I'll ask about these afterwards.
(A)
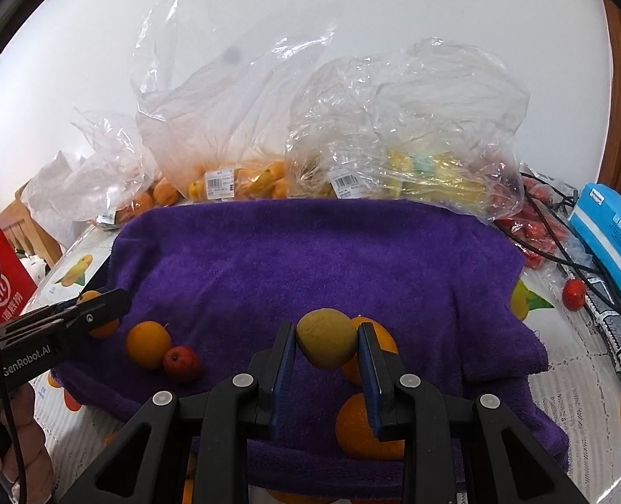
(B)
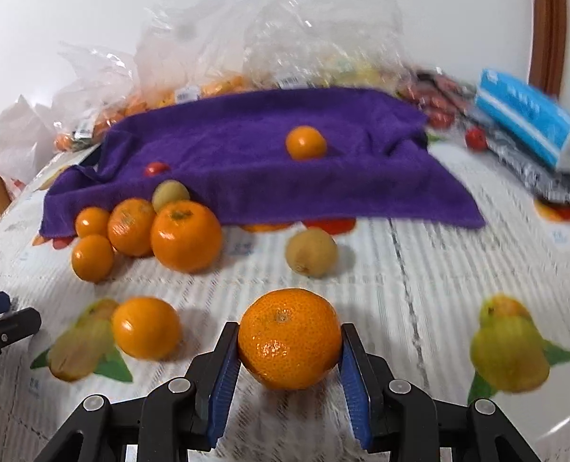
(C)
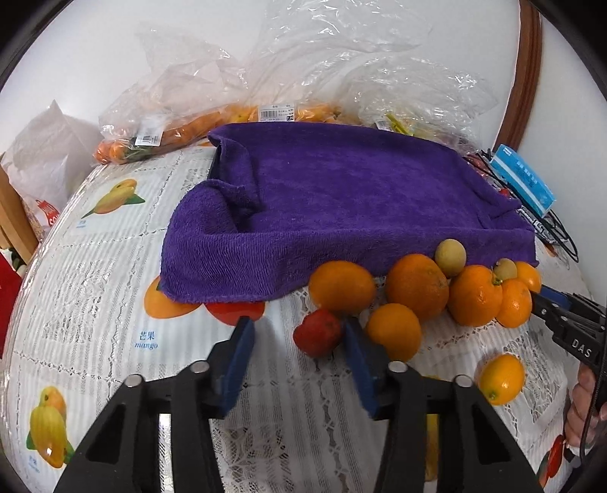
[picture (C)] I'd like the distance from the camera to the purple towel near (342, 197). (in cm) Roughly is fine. 20 cm
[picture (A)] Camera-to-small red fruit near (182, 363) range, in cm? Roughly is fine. 14 cm
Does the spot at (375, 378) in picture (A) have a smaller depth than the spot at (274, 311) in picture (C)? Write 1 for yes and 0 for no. 1
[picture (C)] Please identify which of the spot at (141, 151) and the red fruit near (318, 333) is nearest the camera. the red fruit near (318, 333)
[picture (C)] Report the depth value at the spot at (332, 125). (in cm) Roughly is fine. 26 cm
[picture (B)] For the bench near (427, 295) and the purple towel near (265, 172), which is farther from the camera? the purple towel
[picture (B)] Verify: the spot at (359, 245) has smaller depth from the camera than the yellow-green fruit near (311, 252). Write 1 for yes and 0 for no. 0
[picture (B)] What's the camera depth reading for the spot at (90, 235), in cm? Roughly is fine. 17 cm
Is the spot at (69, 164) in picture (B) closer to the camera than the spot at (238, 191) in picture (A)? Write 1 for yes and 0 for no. 0
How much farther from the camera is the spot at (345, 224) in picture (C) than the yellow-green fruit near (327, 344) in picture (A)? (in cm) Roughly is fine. 8 cm
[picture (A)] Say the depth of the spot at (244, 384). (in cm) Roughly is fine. 7 cm
